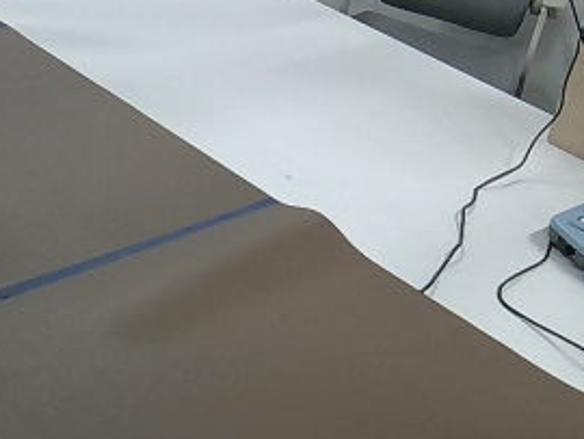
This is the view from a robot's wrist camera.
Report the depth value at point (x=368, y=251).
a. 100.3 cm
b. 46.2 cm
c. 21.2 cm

a

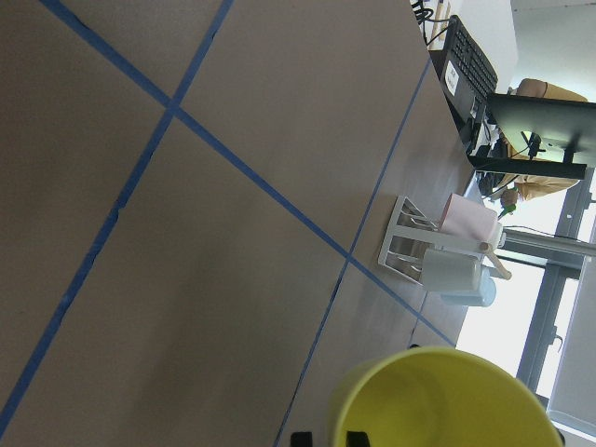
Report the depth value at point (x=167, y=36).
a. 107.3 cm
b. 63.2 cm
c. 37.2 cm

c

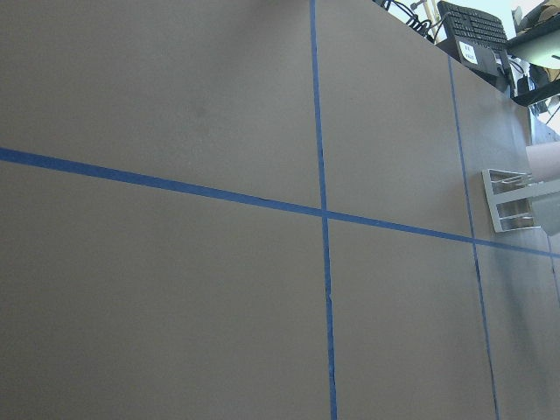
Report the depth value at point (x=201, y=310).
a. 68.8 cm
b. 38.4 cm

b

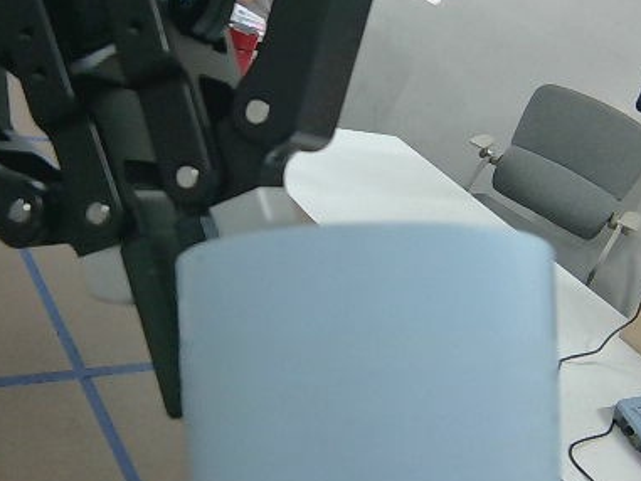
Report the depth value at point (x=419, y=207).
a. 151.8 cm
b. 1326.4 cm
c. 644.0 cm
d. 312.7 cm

a

